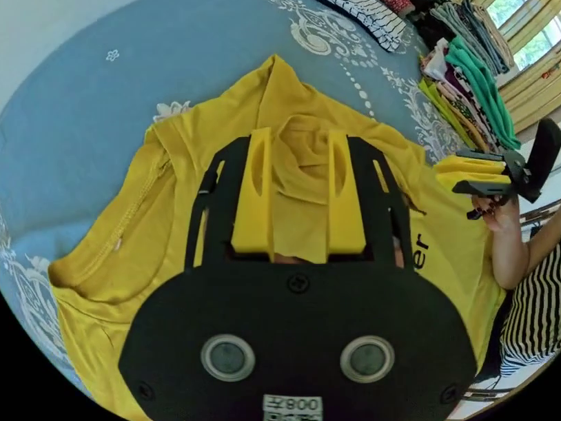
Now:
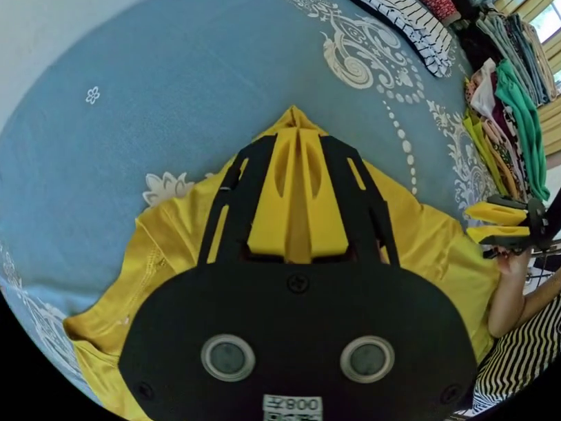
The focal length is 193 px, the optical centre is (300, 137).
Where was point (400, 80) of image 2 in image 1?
[355, 52]
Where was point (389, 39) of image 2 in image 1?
[346, 25]
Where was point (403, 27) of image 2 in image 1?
[357, 15]
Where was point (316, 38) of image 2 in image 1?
[285, 21]
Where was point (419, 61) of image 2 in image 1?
[373, 41]
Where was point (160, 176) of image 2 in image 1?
[168, 104]
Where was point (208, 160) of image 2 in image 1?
[207, 93]
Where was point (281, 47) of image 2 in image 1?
[258, 27]
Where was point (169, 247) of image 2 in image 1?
[174, 147]
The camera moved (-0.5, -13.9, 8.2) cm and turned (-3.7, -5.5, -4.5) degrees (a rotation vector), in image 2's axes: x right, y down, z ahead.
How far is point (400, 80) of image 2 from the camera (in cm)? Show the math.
Same point in image 1: (355, 52)
Lens distortion: too large to triangulate
Depth by eye ≈ 42.2 cm
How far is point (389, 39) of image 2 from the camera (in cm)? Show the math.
Same point in image 1: (346, 25)
Lens distortion: too large to triangulate
Depth by eye ≈ 47.6 cm
